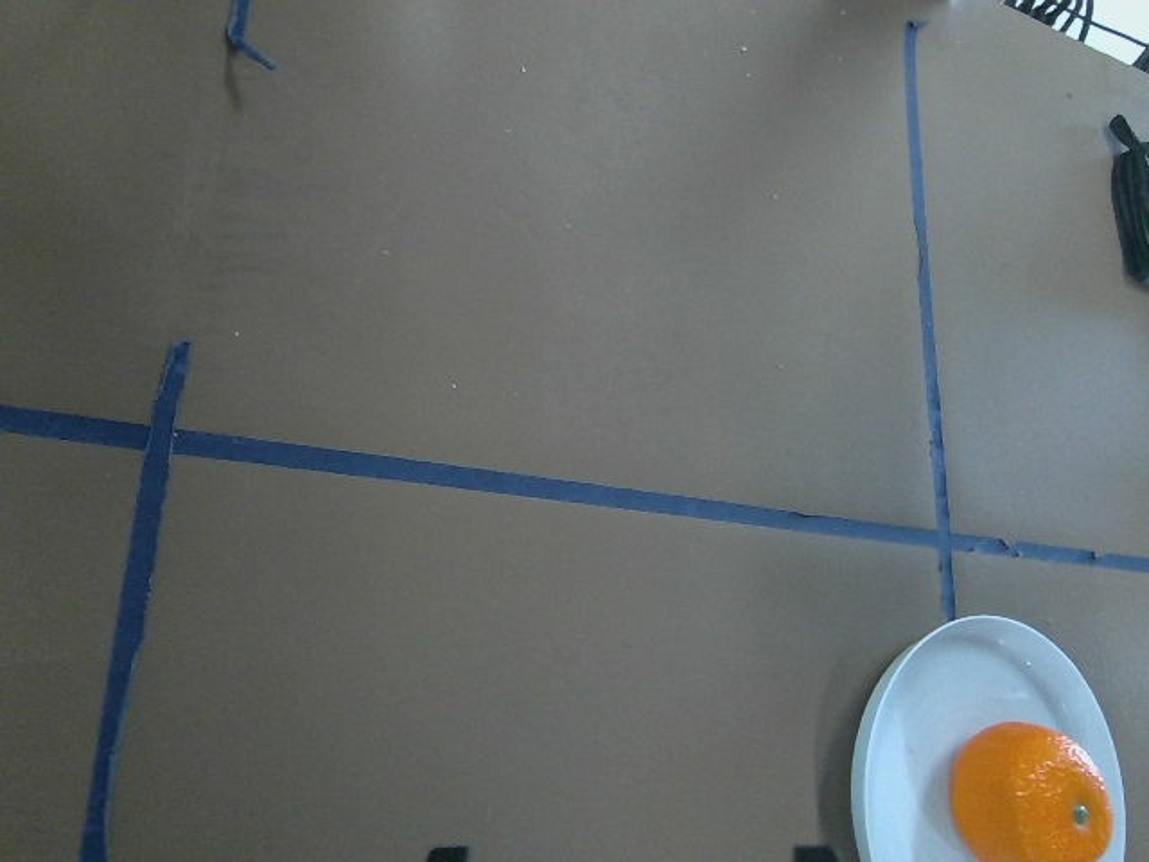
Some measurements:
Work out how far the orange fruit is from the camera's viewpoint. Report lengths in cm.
39.9 cm.
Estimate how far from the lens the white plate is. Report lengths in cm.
45.6 cm.
